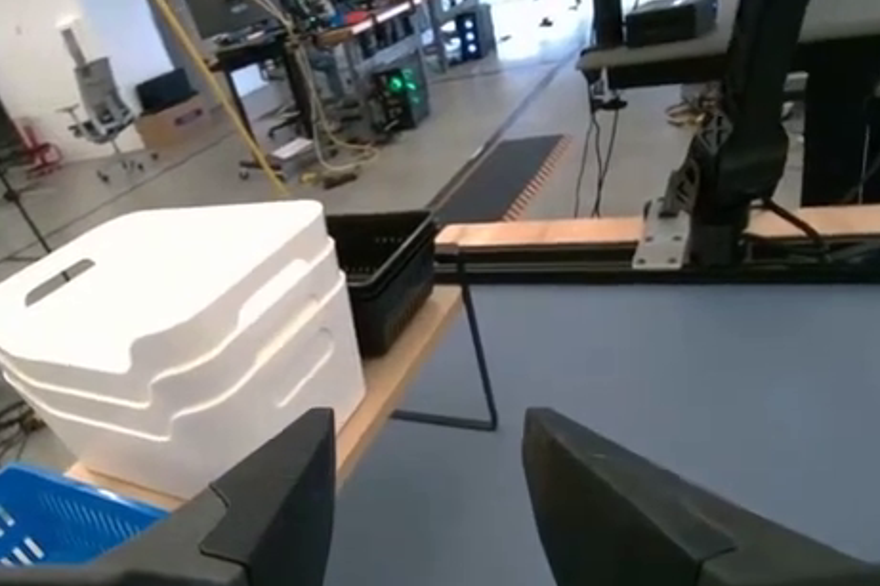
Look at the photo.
in-plane offset from the gripper's centerline to the blue basket at <37, 518> ... 7.8 inches left, 6.2 inches down.
fingertip distance (the white basket at <165, 254>) ... 13.6 inches.
fingertips to the black slotted basket at <401, 256> along approach axis ... 12.4 inches.
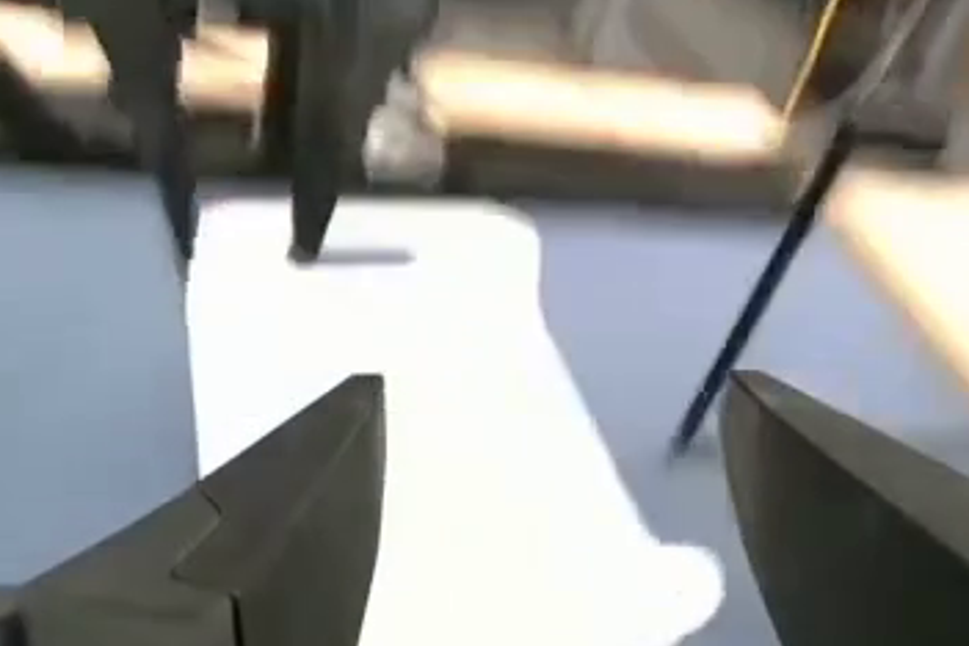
fingertip distance (the thin black leg at <843, 139>) ... 9.8 inches.
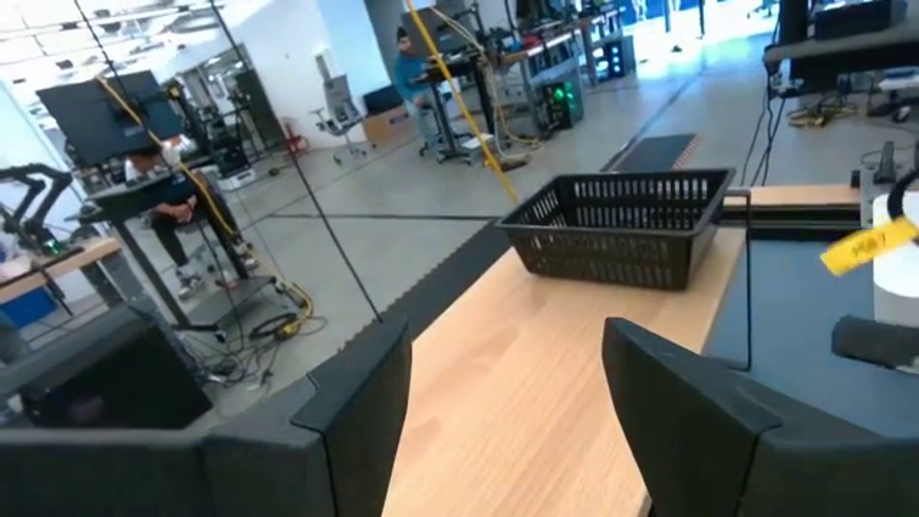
fingertip distance (the black slotted basket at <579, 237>) ... 9.7 inches.
